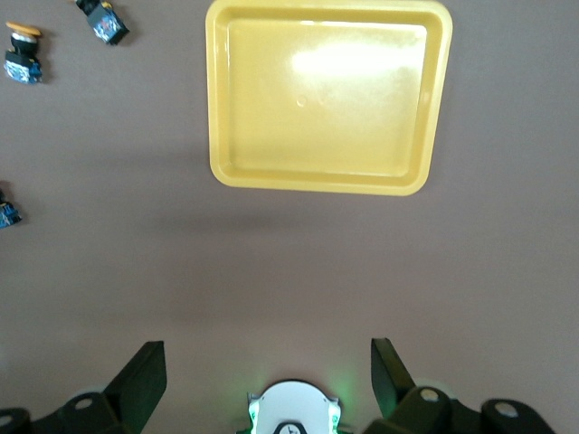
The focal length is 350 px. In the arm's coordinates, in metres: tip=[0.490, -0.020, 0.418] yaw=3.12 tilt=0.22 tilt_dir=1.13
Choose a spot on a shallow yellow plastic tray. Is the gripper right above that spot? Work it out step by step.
Shallow yellow plastic tray: pixel (327, 86)
Going straight down, the gripper lands at: (305, 174)
Gap right in the picture ≈ 0.031 m
Gap up in the picture ≈ 0.132 m
Picture right, in the arm's axes = (cos(yaw), sin(yaw)) = (cos(3.12), sin(3.12)) = (-1.000, 0.022)
Picture up, in the arm's axes = (-sin(yaw), cos(yaw)) = (-0.022, -1.000)
Move = gap right · picture right + gap up · picture up = 0.031 · (-1.000, 0.022) + 0.132 · (-0.022, -1.000) = (-0.034, -0.131) m
New position = tip + move = (0.490, -0.020) + (-0.034, -0.131) = (0.456, -0.151) m
Length of the move = √((-0.034)² + (-0.131)²) = 0.135 m
Lined up (within 0.02 m)? 0.135 ≥ 0.02, so no
